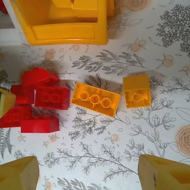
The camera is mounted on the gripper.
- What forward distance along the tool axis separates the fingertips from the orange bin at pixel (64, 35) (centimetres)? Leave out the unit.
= 17.2
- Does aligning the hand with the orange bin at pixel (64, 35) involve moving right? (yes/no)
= no
